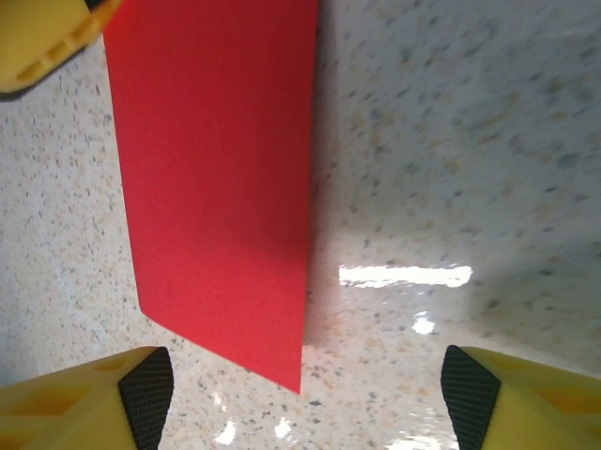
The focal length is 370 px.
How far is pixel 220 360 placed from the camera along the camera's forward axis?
0.169 metres

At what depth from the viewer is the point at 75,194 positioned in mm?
188

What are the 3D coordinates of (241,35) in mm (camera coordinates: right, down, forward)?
(-18, -59, 111)

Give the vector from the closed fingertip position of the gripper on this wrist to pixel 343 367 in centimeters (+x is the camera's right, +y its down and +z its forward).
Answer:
(1.4, 1.6, 4.0)

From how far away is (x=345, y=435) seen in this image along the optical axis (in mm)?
143

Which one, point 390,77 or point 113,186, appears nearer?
point 390,77

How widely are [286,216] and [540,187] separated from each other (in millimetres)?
72

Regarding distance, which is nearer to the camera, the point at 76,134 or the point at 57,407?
the point at 57,407

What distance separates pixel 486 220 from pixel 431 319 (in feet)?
0.113

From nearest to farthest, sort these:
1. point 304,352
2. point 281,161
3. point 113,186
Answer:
point 281,161
point 304,352
point 113,186

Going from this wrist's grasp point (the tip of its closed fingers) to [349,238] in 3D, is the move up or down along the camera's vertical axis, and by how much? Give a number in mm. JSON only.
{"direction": "up", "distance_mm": 32}

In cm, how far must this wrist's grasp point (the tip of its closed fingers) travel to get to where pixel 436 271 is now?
4.4

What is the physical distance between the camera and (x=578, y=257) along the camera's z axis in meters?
0.085

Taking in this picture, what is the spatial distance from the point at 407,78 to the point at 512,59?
2.3 cm

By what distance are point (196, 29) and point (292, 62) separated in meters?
0.038

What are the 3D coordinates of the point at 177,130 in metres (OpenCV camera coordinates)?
(-0.047, -0.037, 0.137)

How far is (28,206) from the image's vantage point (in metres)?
0.219

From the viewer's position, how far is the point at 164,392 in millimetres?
90

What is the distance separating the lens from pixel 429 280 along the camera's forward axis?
4.16 inches

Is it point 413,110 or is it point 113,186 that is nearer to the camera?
point 413,110

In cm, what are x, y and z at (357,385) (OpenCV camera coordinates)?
(2.0, 5.7, 13.2)

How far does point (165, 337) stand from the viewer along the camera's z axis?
187mm

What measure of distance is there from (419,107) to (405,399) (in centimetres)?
9.4

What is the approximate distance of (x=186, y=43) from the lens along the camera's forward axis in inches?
4.80

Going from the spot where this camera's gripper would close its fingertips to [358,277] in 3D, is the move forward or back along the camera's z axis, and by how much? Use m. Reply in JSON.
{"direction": "forward", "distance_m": 0.025}

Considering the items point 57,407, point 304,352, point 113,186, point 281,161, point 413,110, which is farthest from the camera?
point 113,186

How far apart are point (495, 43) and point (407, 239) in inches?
2.06
